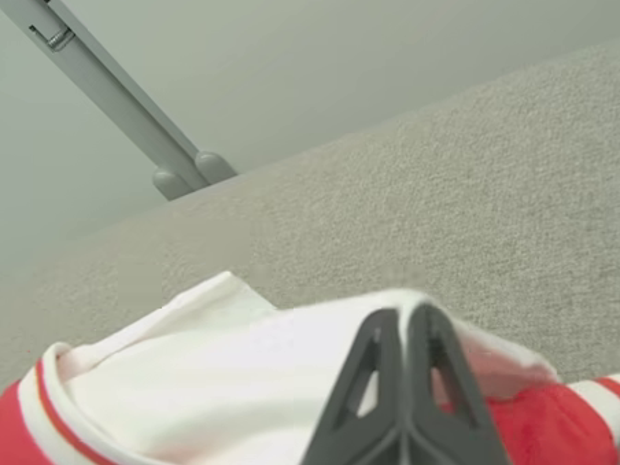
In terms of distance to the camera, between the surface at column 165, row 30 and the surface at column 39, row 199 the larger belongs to the surface at column 39, row 199.
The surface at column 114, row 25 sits 28.6 inches from the camera.
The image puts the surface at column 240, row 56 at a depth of 27.8 inches.
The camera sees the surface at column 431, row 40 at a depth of 24.5 inches.
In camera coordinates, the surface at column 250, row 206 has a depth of 14.3 inches.
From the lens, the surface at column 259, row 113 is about 29.8 inches away.
